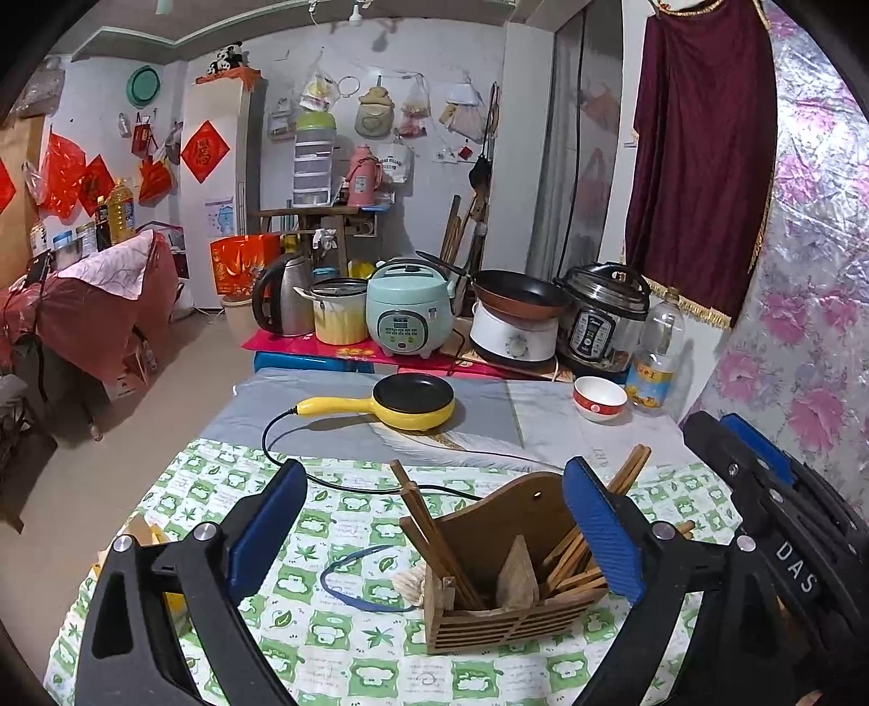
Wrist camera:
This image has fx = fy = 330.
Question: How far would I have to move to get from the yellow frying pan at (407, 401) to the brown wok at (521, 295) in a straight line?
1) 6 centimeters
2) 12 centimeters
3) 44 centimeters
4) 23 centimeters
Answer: 3

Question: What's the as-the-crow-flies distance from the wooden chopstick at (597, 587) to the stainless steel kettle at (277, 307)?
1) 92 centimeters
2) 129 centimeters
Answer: 1

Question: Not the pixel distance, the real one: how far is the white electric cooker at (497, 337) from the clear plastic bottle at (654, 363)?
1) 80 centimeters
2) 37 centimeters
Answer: 2

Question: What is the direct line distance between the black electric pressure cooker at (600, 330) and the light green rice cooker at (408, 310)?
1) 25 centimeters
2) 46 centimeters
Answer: 2

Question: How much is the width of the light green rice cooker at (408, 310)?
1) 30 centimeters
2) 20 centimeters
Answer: 2

